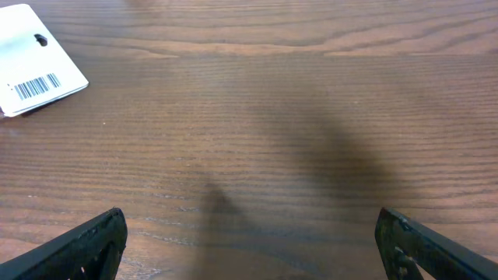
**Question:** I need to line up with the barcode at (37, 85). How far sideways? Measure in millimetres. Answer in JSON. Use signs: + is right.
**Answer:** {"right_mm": -188}

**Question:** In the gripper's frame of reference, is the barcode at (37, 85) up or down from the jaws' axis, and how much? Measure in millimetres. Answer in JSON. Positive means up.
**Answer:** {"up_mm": 22}

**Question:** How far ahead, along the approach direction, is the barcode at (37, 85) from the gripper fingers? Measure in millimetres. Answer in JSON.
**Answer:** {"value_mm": 149}

